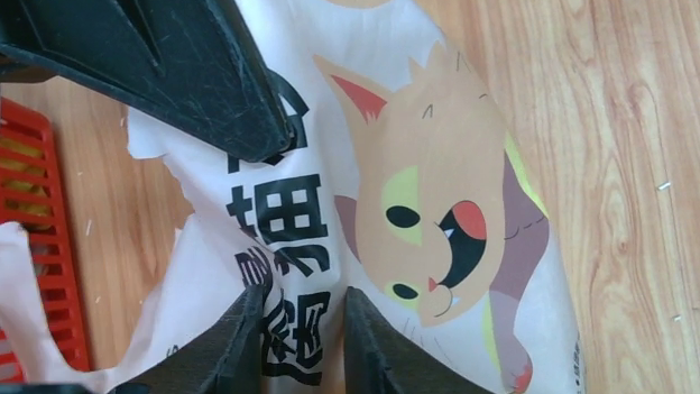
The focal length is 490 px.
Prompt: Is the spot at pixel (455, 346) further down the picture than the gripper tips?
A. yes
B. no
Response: A

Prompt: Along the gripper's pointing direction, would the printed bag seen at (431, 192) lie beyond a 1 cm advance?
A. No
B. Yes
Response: B

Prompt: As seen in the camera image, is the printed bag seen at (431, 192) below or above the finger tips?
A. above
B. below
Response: A

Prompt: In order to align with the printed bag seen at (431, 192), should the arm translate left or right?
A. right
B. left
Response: A

